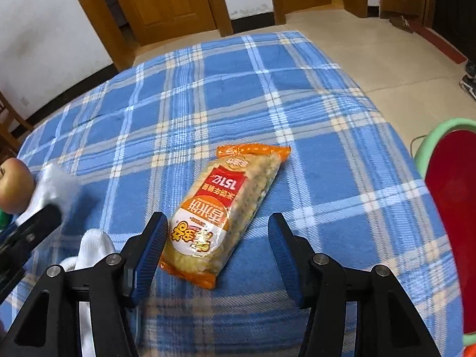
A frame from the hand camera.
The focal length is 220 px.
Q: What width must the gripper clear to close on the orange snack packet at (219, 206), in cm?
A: 4.1 cm
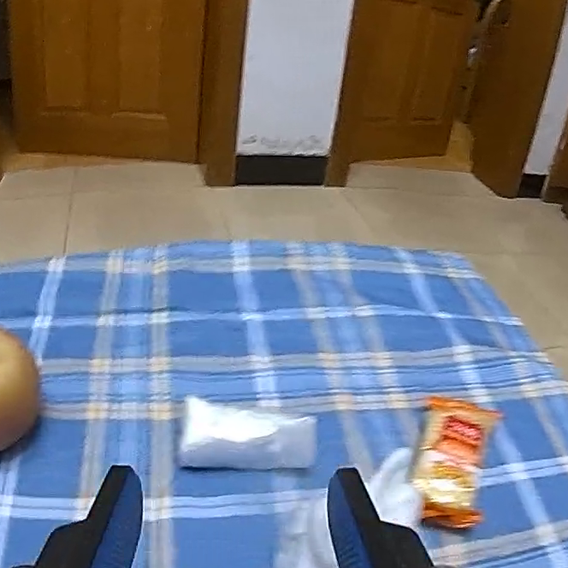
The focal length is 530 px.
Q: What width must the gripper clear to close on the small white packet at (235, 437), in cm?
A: 3.2 cm
